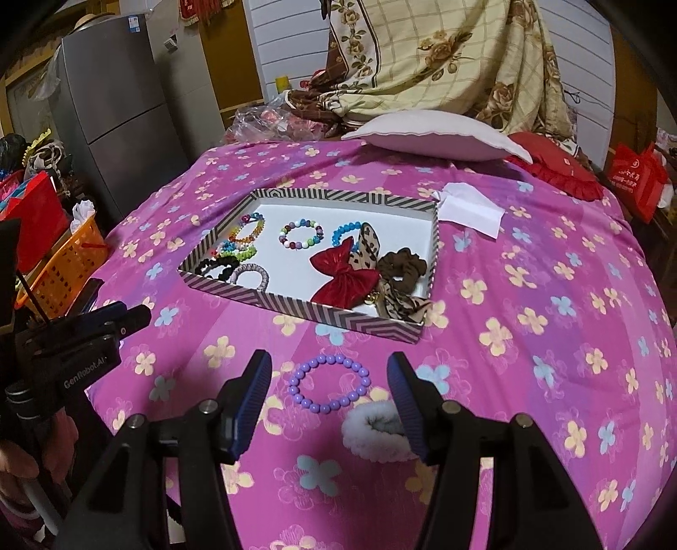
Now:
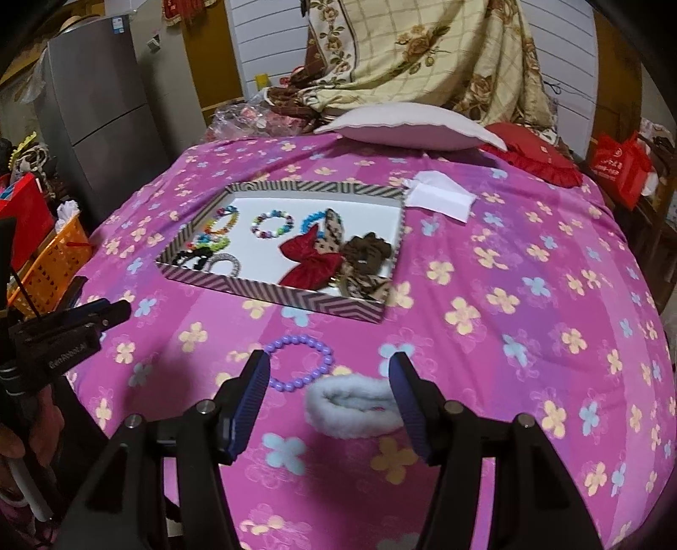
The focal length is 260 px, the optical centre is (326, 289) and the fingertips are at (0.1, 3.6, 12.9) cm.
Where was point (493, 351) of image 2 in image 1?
[524, 373]
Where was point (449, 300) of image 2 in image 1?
[483, 320]
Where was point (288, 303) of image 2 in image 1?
[322, 321]
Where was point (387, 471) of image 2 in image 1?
[420, 492]
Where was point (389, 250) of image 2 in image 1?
[424, 267]
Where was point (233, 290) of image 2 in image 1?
[263, 304]
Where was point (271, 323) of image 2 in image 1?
[304, 340]
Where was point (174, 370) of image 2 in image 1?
[198, 385]
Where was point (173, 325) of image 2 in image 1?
[197, 337]
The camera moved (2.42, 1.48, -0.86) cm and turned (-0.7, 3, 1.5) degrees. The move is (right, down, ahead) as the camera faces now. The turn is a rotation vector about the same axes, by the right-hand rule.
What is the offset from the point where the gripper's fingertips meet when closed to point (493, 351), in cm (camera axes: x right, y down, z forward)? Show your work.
Match in image 1: (524, 373)
Lens distortion: too large to triangulate
Depth ≈ 21.5 cm
Right of the camera ≈ 16.7 cm
Down from the camera ≈ 6.2 cm
From the fingertips = (right, down, depth) - fingertips = (16.7, 6.2, 21.5) - (0.1, 3.6, 12.9) = (16.6, 2.6, 8.6) cm
Between the fingers? no
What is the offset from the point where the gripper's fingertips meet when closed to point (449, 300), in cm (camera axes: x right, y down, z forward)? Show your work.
Match in image 1: (483, 320)
Lens distortion: too large to triangulate
Depth ≈ 26.7 cm
Right of the camera ≈ 13.7 cm
Down from the camera ≈ 1.2 cm
From the fingertips = (right, down, depth) - fingertips = (13.7, 1.2, 26.7) - (0.1, 3.6, 12.9) = (13.6, -2.4, 13.8) cm
Between the fingers? no
